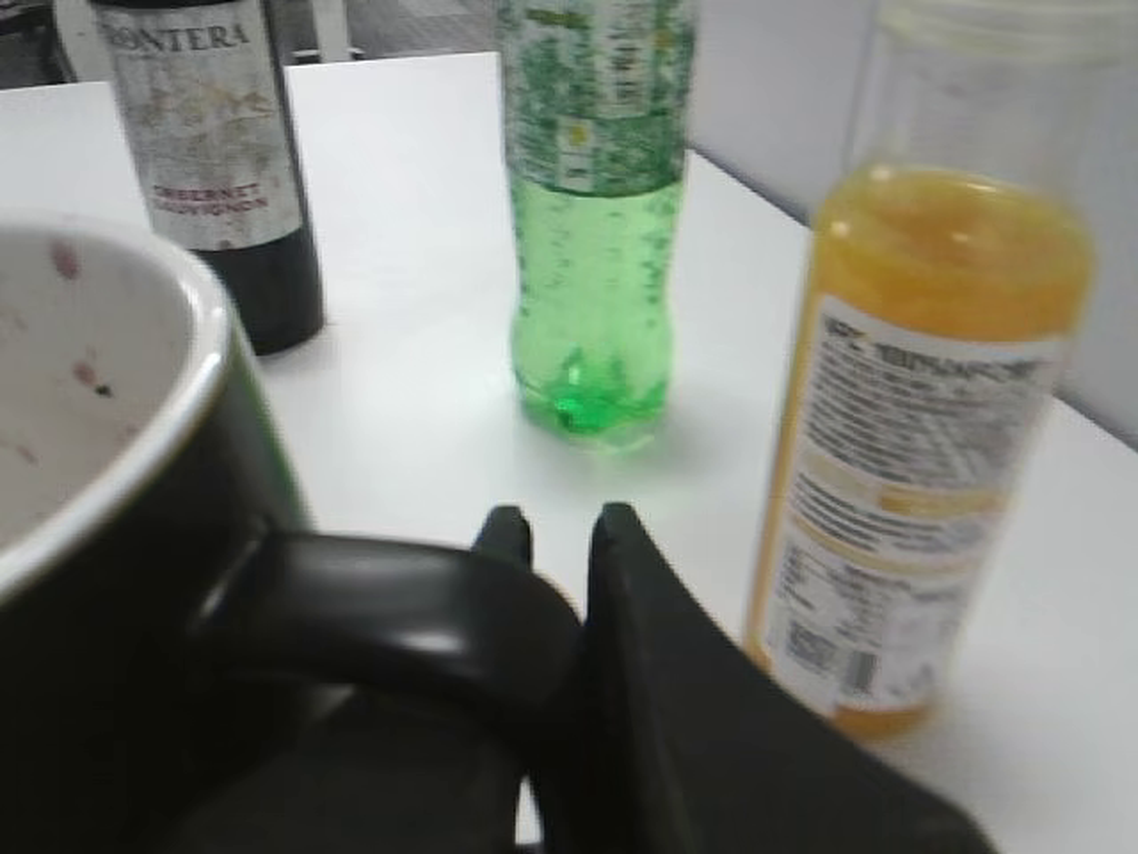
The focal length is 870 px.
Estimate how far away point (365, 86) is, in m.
0.650
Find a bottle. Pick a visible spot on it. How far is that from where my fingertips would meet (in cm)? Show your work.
Where the fingertips would meet: at (564, 577), depth ≈ 12.1 cm
Bottle: at (200, 84), depth ≈ 29.5 cm
Forward = object depth - fingertip depth = 29.5 - 12.1 = 17.4 cm
Right of the fingertips ≈ -12.4 cm
Down from the fingertips ≈ -12.9 cm
Straight-line distance = √(forward² + right² + down²) = √(17.4² + (-12.4)² + (-12.9)²) = 25.0 cm
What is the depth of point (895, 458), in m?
0.171
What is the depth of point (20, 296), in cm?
11.2
